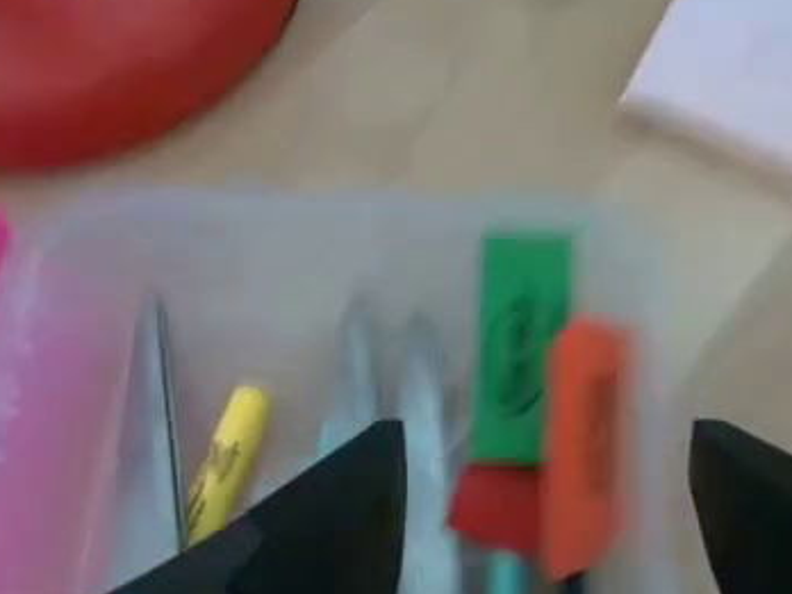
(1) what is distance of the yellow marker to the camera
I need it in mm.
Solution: About 156 mm.
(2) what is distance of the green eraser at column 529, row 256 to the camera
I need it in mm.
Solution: About 155 mm.
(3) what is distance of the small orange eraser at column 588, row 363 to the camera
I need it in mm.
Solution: About 143 mm.
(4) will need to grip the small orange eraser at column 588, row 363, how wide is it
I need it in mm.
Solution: About 14 mm.
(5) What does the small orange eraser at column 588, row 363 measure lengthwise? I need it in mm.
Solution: About 48 mm.
